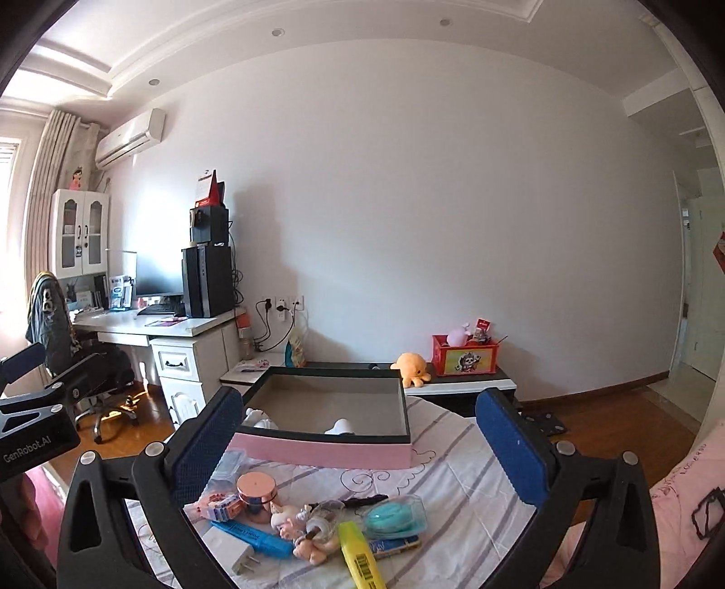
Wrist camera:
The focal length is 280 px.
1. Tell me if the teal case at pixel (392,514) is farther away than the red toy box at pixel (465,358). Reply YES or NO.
NO
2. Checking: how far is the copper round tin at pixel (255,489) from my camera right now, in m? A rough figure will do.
0.25 metres, roughly.
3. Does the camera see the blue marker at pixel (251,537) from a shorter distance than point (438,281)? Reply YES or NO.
YES
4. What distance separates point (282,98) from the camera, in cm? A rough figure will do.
That's 138 centimetres.
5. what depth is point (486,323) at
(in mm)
Roughly 1485 millimetres from the viewpoint.
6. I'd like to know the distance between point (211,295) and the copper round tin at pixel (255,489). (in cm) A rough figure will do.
Best guess: 125 centimetres.
